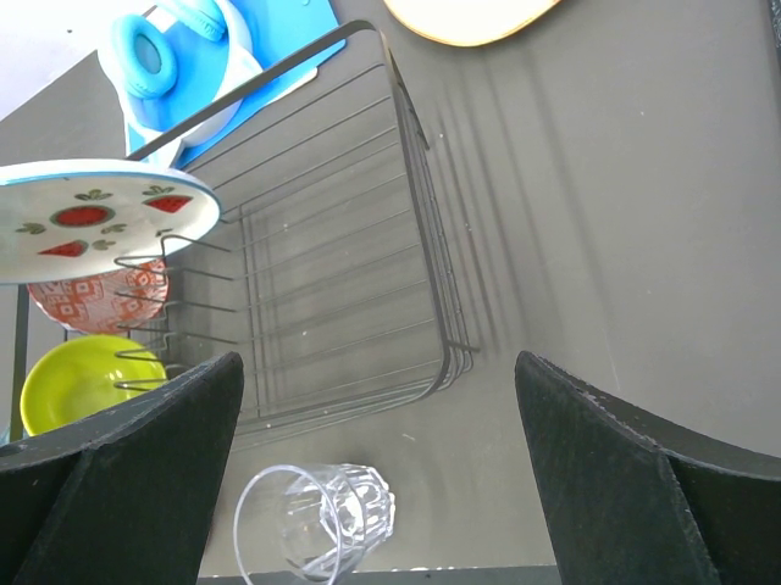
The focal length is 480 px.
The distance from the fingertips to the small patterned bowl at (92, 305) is four hundred eighteen millimetres.
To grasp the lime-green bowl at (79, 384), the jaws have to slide left.
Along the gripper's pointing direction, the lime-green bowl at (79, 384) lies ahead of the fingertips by one hundred thirty-one millimetres.
